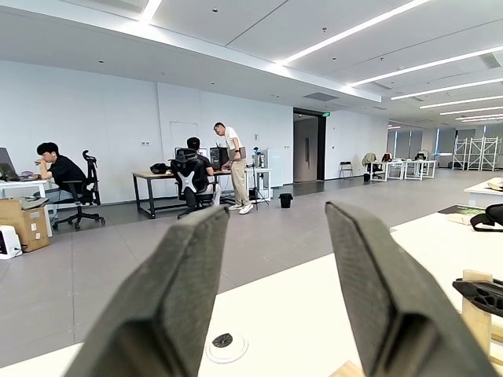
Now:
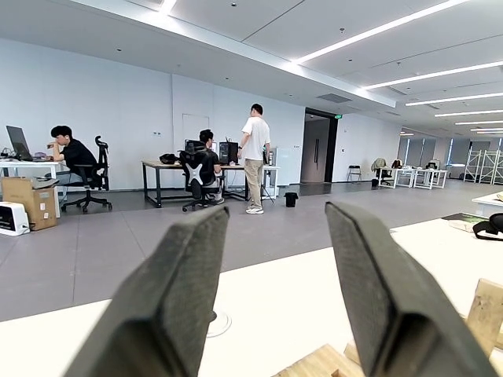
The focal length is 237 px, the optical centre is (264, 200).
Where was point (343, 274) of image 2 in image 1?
on the gripper
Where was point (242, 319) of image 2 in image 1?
[258, 340]
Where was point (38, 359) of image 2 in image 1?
out of view
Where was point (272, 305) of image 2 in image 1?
[286, 322]
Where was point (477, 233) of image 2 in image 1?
[475, 226]
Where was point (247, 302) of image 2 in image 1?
[261, 321]
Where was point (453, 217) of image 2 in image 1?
[449, 211]
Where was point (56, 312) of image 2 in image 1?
[68, 350]
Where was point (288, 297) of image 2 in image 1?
[300, 311]
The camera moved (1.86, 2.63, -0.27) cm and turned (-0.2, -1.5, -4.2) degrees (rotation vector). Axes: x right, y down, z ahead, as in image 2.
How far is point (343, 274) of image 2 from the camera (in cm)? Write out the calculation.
Match in image 1: it moves with the camera, so can't triangulate
Depth by eye ≈ 8.0 cm
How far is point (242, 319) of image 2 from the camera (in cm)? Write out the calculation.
Match in image 1: (258, 340)
Lens distortion: small
Corrected for the turn = (258, 340) rotated by (0.2, 1.5, 4.2) degrees = (254, 338)
Shift in y = 338 − 319 = 19 px
Pixels from centre = 338 − 200 = 138 px
Depth = (focal length × move down − pixels from centre × move ahead) ÷ shift = (237 × 2.63 − 138 × (-0.27)) ÷ 19 = (623.31 − (-37.26)) ÷ 19 = 660.57 ÷ 19 = 34.8 cm
